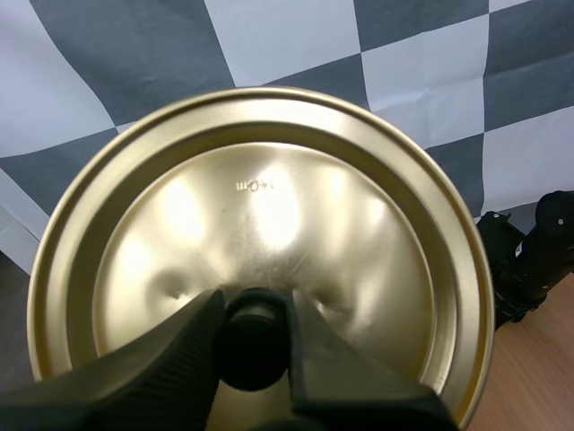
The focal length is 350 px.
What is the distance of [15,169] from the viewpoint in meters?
0.420

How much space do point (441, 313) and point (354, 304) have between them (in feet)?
0.124

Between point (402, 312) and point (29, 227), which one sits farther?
point (29, 227)

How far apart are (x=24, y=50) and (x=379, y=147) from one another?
0.401 metres

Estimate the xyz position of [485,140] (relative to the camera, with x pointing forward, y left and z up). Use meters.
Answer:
(0.505, -0.280, 0.108)

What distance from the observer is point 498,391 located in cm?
45.7

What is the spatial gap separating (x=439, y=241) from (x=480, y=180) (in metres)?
0.460

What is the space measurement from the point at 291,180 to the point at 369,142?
3.7 centimetres

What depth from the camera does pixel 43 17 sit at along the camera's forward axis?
1.128ft

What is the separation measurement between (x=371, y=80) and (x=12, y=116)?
42.2 centimetres

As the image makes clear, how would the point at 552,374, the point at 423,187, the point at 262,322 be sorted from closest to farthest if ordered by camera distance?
the point at 262,322, the point at 423,187, the point at 552,374

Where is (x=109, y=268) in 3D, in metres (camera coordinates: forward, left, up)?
(0.152, 0.080, -0.024)

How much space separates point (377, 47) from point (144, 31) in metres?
0.265

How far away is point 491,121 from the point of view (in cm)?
49.0

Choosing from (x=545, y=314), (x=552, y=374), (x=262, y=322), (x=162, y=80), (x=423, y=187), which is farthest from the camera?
(x=545, y=314)

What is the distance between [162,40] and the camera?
37.7 cm

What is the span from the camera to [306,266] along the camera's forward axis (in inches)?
5.82

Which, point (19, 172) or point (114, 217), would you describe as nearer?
point (114, 217)

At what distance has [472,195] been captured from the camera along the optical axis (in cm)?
55.4

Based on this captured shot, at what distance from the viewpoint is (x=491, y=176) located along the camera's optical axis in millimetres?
538

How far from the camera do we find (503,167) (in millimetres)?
530

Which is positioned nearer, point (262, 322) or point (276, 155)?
point (262, 322)

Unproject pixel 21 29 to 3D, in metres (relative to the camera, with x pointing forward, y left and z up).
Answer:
(0.346, 0.271, 0.185)
